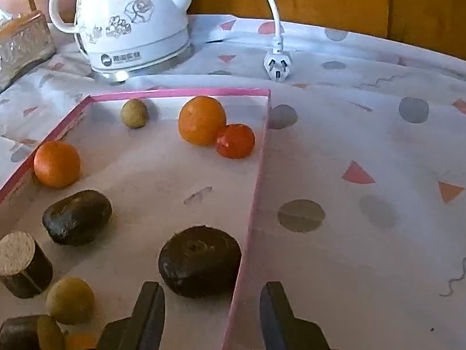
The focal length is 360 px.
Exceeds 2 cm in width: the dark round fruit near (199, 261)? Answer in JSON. {"answer": true}
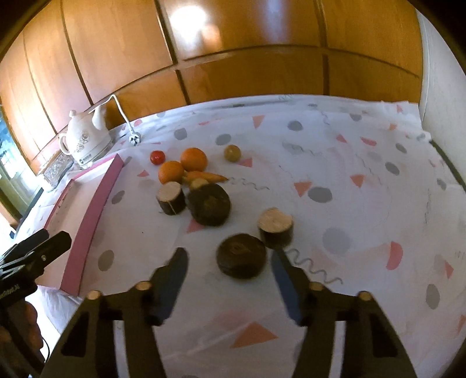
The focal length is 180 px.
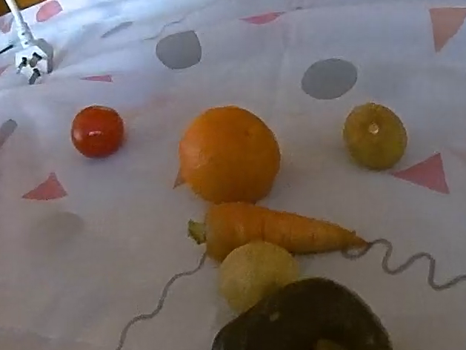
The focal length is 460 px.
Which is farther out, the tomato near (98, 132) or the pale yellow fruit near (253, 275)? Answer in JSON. {"answer": "tomato"}
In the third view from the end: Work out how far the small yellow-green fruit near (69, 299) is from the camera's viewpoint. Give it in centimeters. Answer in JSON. {"answer_cm": 16.9}
